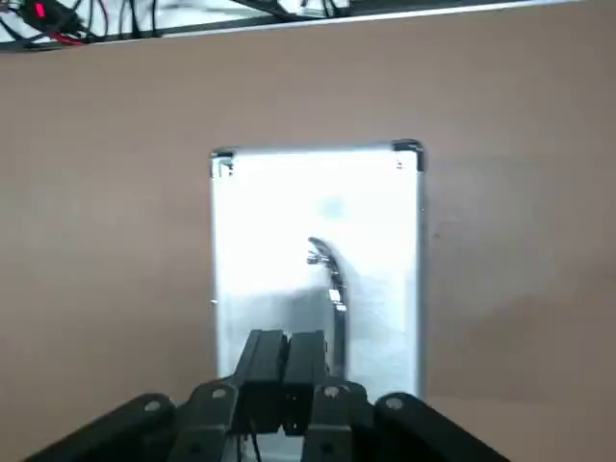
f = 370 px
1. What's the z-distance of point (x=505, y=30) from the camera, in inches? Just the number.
15.1
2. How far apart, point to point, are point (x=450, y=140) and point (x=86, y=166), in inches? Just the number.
17.6
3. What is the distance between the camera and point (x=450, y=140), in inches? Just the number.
15.7
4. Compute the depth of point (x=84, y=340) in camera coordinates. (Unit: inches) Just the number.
19.4
